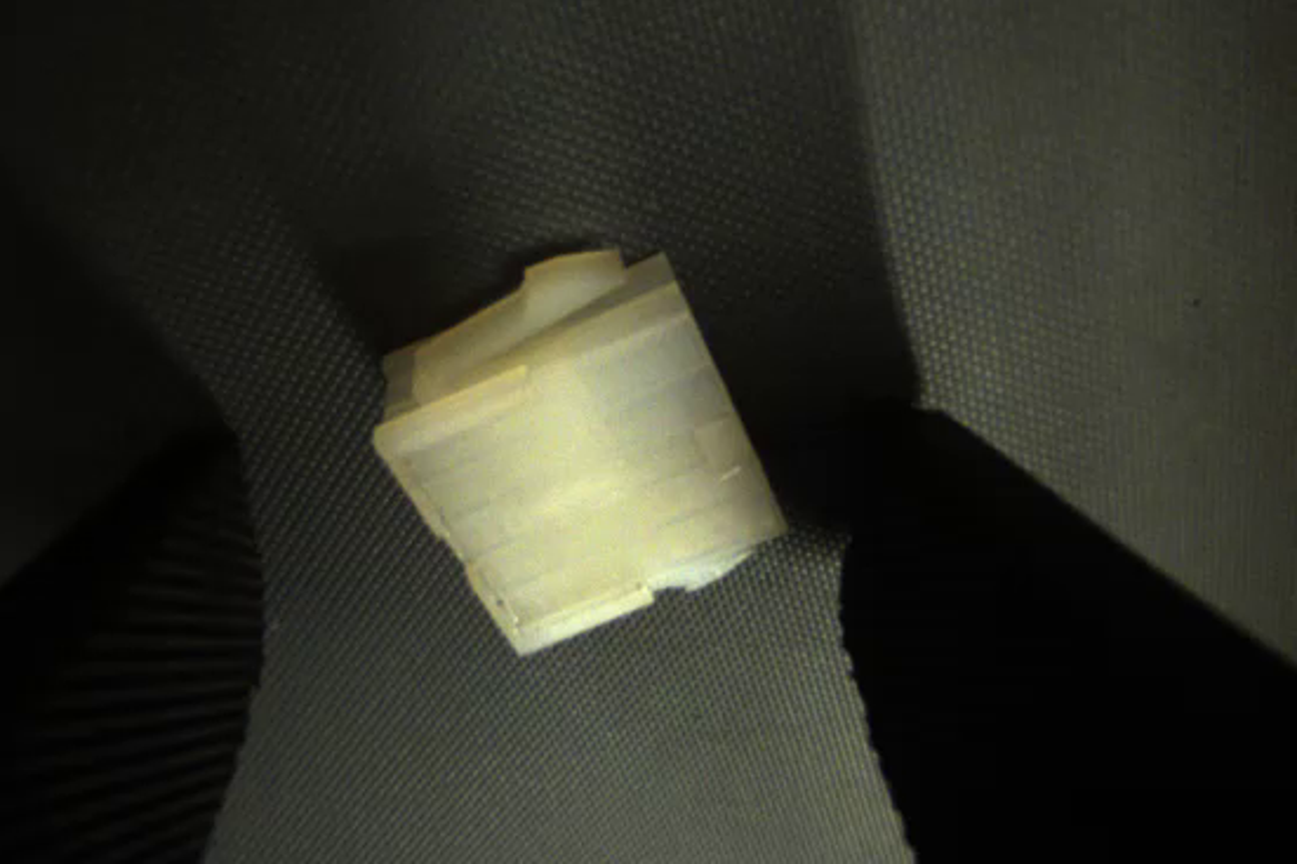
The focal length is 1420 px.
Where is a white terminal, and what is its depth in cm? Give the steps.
Position in the image: (561, 434)
Opposite edges: (422, 514), (720, 379)
Span in pixels = √((720 − 422)² + (514 − 379)²) = 327 px
Actual span ≈ 2.6 cm
Depth = focal length × actual span ÷ span in pixels = 1420 × 2.6 ÷ 327 = 11.3 cm
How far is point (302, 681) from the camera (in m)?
0.132
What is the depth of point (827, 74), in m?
0.106
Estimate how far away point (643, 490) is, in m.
0.115
